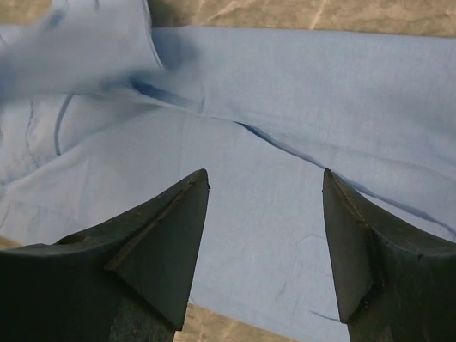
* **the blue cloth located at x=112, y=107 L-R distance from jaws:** Left by 16.8 cm
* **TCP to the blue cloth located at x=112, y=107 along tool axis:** 16.8 cm
